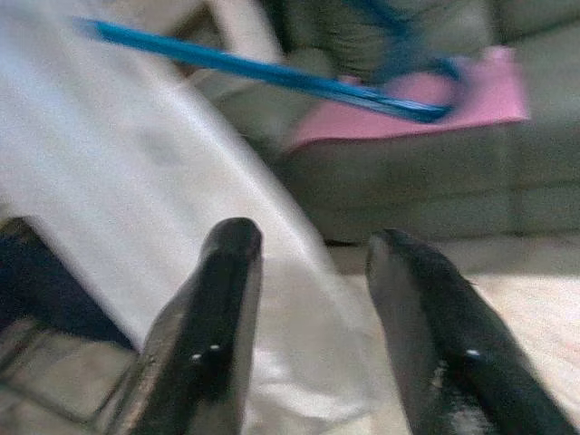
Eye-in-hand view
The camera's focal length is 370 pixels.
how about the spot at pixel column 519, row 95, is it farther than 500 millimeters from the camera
yes
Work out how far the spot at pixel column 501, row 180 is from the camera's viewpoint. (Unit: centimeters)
~83.9 centimeters
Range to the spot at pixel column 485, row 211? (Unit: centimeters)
~90.5 centimeters
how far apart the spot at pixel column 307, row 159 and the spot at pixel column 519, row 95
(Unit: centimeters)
~49.7 centimeters
